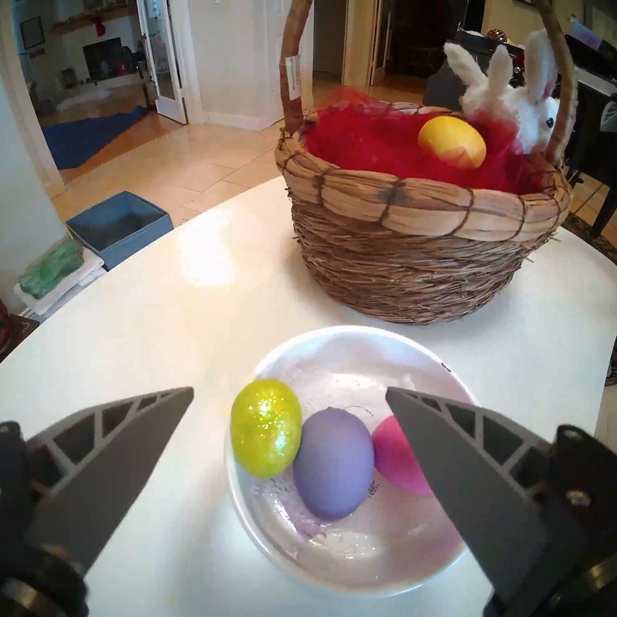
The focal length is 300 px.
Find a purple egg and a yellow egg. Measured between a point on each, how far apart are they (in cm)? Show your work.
Purple egg: pixel (334, 461), depth ≈ 13.6 cm
Yellow egg: pixel (448, 138), depth ≈ 20.6 cm
Gap in the image plane ≈ 21.9 cm
Depth gap = 20.6 − 13.6 = 7.0 cm
Straight-line distance = √(gap in the image plane² + depth gap²) = √(21.9² + 7.0²) = 23.0 cm
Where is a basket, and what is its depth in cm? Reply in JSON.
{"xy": [412, 249], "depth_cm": 18.6}
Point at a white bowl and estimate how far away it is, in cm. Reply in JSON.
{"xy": [398, 540], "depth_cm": 14.4}
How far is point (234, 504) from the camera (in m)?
0.13
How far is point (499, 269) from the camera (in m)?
0.20
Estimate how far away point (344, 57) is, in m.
3.74
